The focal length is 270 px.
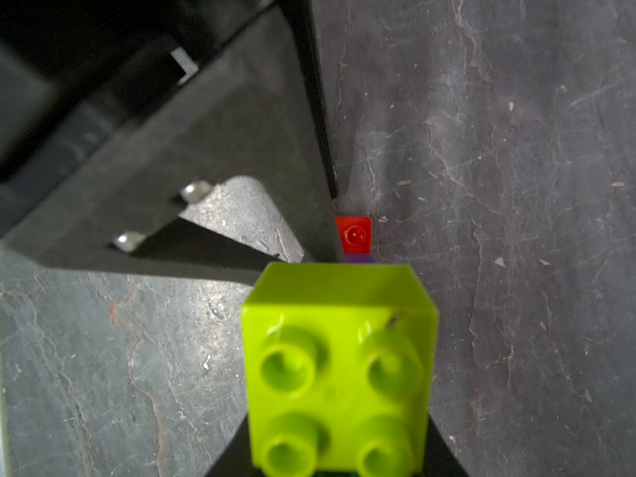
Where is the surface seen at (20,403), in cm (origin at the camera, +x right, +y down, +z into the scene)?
(-16.8, 8.7, 16.4)

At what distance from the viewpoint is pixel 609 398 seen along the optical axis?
5.66 inches

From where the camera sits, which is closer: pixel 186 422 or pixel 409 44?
pixel 409 44

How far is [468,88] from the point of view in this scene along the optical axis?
0.435ft

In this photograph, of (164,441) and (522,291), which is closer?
(522,291)

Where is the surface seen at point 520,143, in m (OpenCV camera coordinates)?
(0.107, -0.047, 0.133)

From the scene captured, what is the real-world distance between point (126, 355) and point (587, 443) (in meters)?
0.266

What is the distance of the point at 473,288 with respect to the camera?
0.142m

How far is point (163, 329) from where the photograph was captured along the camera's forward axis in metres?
0.155

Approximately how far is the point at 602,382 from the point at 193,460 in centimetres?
23.6

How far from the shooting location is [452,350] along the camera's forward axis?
146 mm

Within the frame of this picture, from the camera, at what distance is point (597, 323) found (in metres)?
0.140

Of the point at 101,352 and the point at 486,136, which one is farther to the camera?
the point at 101,352

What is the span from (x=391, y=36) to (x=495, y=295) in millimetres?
140

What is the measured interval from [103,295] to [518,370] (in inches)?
9.21

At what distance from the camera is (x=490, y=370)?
0.146m

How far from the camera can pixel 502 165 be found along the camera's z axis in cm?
13.5

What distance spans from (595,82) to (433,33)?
0.290 ft

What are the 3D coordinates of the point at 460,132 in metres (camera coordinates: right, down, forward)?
(0.075, -0.052, 0.135)

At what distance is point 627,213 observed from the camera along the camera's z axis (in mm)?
134

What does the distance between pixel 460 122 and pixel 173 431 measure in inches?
8.85
